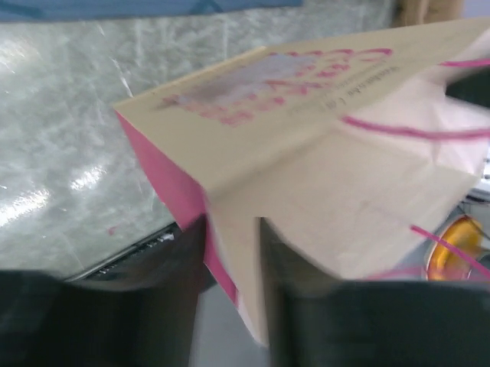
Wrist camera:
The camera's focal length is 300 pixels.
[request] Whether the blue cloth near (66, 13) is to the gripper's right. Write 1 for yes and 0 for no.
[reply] 0
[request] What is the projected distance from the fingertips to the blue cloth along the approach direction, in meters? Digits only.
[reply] 0.231
